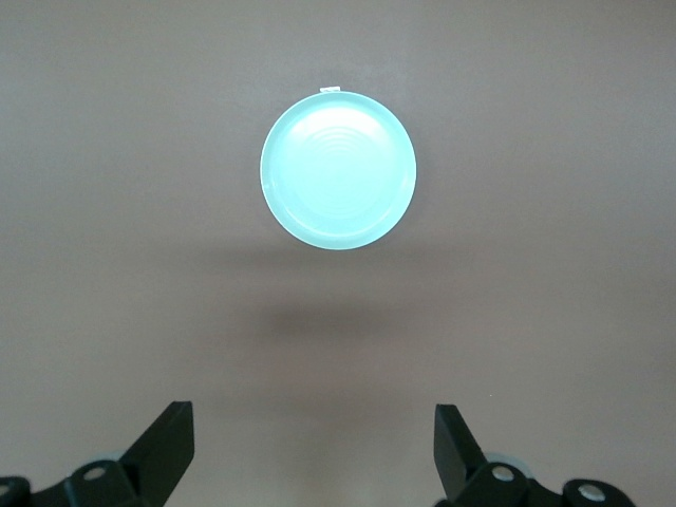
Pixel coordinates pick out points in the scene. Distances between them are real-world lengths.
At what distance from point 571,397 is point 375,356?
11.42 inches

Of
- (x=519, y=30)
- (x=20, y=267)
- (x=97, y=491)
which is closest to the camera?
(x=97, y=491)

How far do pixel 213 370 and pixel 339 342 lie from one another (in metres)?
0.176

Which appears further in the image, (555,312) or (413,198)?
(555,312)

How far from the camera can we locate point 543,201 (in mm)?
515

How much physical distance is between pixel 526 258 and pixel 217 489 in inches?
21.62

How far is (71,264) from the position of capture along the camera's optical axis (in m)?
0.519

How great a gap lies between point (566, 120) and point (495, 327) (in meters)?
0.275

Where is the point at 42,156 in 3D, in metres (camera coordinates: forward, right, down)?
(0.488, -0.359, -0.122)

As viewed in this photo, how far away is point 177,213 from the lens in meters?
0.508

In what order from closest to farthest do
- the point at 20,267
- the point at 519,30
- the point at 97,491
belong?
the point at 97,491
the point at 519,30
the point at 20,267

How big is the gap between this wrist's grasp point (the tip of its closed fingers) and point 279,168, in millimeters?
377

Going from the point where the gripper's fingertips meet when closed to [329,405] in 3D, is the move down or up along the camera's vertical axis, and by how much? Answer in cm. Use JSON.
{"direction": "down", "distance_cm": 14.3}

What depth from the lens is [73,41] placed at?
461 millimetres

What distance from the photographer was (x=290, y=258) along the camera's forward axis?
1.720 ft

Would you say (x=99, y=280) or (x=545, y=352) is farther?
(x=545, y=352)

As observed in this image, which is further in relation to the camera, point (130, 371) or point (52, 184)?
point (130, 371)

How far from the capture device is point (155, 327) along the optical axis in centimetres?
54.0

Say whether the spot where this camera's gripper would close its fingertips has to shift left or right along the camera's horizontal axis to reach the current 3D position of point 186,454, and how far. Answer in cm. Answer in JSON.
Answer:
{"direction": "left", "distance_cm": 4.4}

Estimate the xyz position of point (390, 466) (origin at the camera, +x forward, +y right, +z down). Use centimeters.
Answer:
(59.6, 7.2, 30.5)

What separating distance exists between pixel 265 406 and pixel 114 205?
33.0 centimetres

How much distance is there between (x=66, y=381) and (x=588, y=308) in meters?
0.718

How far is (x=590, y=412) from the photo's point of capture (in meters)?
0.584

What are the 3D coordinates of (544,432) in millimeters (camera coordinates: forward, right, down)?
(590, 295, 253)

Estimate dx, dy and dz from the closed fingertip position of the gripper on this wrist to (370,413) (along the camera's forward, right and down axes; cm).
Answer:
(41.2, 5.1, 15.7)

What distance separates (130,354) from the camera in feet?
1.797

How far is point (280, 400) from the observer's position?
0.568 metres
